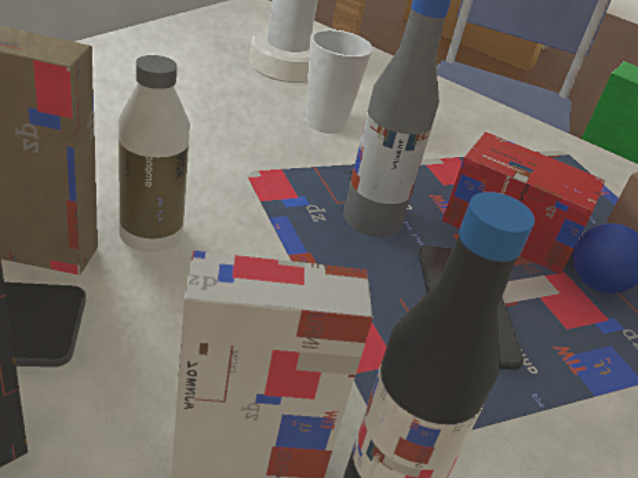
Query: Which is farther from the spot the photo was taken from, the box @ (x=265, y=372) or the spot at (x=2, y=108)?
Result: The spot at (x=2, y=108)
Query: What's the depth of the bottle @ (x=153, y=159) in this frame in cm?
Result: Around 53.7 cm
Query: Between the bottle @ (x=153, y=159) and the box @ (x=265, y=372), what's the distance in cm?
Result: Around 24.0 cm
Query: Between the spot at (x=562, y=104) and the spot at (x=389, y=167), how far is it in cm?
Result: Around 170.6 cm
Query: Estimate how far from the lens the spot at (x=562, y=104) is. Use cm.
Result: Around 213.0 cm
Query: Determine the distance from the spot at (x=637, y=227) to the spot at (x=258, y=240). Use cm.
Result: Around 36.9 cm
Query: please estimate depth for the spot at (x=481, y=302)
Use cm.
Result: Around 32.2 cm
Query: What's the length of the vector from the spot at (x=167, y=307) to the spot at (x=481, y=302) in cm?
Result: Around 29.9 cm
